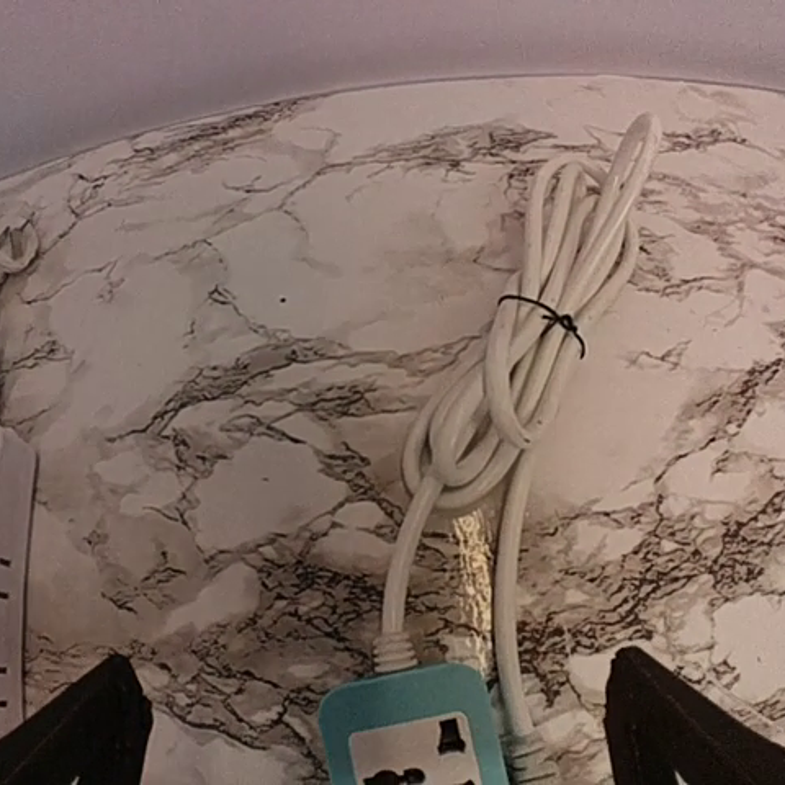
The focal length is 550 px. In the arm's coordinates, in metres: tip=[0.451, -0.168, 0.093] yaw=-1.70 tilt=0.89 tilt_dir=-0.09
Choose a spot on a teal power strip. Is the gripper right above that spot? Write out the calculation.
Teal power strip: at (414, 726)
Where the gripper would land: (384, 680)
Offset right in the picture: about 0.009 m
Offset up in the picture: about -0.014 m
Picture right, in the arm's axes = (cos(yaw), sin(yaw)) = (cos(-1.70), sin(-1.70)) = (-0.129, -0.992)
Picture up, in the arm's axes = (-sin(yaw), cos(yaw)) = (0.992, -0.129)
Move = offset right * picture right + offset up * picture up = 0.009 * (-0.129, -0.992) + (-0.014) * (0.992, -0.129) = (-0.015, -0.007) m
Target = tip + move = (0.451, -0.168) + (-0.015, -0.007) = (0.436, -0.175) m
Length of the move = sqrt((-0.015)^2 + (-0.007)^2) = 0.017 m
Lined up (within 0.02 m)? 0.017 < 0.02, so yes
